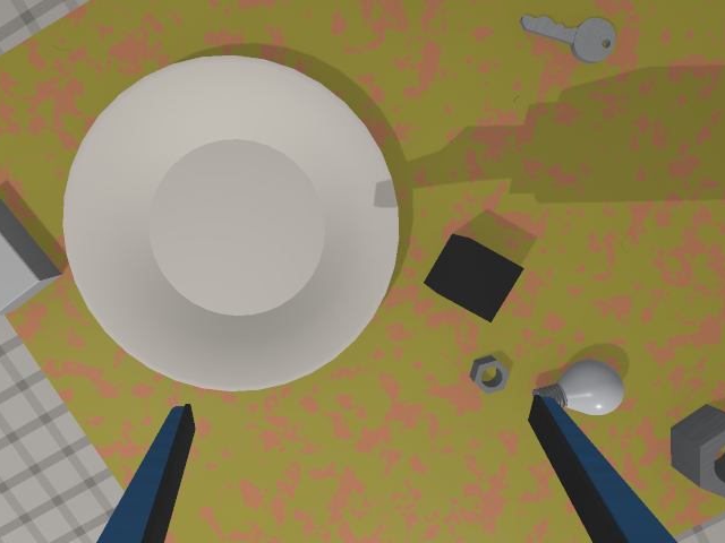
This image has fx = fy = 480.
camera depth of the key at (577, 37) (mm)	235
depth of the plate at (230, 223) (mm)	231
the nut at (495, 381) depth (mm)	256
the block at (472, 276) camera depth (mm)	221
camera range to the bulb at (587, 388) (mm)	239
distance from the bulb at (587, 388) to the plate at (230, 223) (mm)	189
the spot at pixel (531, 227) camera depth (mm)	250
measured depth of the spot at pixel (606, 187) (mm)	251
